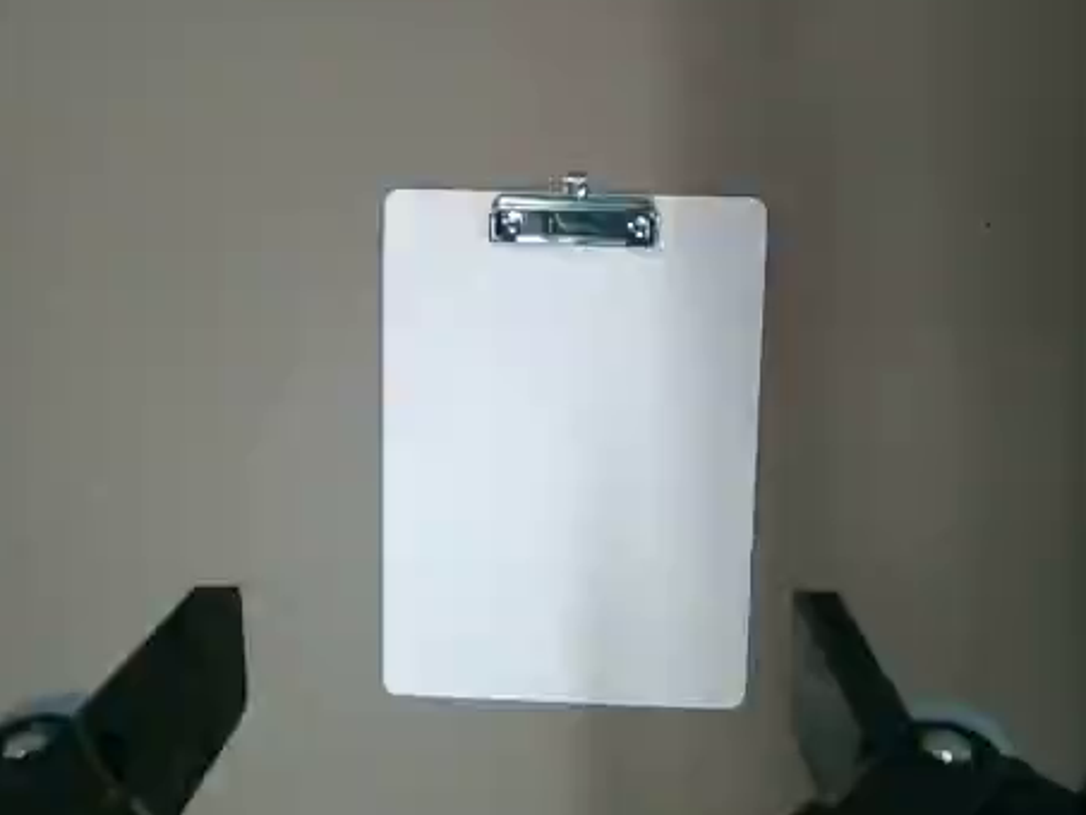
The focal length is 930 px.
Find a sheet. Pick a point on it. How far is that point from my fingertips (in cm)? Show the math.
Where the fingertips would meet: at (523, 605), depth: about 15.6 cm
Sheet: at (576, 447), depth: about 55.7 cm
Ahead = object depth - fingertip depth = 55.7 - 15.6 = 40.1 cm
Right of the fingertips: about 1.1 cm
Down from the fingertips: about 3.5 cm
Straight-line distance = sqrt(ahead^2 + right^2 + down^2) = sqrt(40.1^2 + 1.1^2 + 3.5^2) = 40.3 cm
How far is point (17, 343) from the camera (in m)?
0.56
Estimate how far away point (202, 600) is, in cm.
13.2
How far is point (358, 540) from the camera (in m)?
0.57
